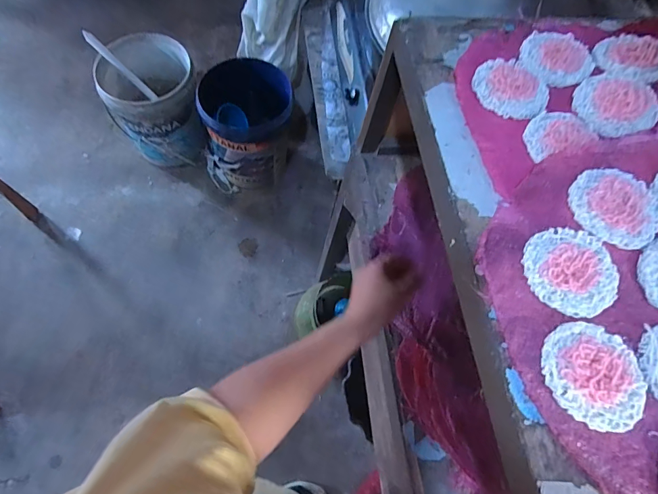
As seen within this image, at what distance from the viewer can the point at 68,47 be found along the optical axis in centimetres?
137.5

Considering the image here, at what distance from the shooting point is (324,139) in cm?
104.2

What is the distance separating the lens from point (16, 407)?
1.091 meters

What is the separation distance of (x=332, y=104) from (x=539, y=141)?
778 millimetres

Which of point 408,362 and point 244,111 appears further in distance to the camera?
point 244,111

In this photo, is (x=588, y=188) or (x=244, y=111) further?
(x=244, y=111)

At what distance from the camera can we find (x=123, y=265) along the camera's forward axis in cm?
130.6

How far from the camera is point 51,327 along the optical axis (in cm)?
117.3

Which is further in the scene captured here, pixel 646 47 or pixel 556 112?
pixel 646 47

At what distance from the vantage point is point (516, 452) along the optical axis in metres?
0.302

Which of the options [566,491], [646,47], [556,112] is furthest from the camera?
[646,47]

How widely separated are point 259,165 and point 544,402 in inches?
45.82

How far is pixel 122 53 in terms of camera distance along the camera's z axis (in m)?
1.244

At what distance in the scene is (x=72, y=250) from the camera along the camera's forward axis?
1.283m

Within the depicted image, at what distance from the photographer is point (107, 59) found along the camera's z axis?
1188 millimetres

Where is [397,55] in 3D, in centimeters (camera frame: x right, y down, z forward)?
(8.1, -23.0, 46.5)

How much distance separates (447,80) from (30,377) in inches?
56.72

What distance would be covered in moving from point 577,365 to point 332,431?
1.005m

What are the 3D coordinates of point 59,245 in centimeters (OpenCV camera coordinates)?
(-96.2, -0.6, 127.6)

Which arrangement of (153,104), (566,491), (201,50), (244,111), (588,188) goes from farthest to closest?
1. (201,50)
2. (244,111)
3. (153,104)
4. (588,188)
5. (566,491)

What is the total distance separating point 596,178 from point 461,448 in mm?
352

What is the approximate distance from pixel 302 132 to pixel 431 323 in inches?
48.16

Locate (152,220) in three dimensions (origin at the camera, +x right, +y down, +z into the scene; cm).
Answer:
(-67.9, -10.0, 139.9)
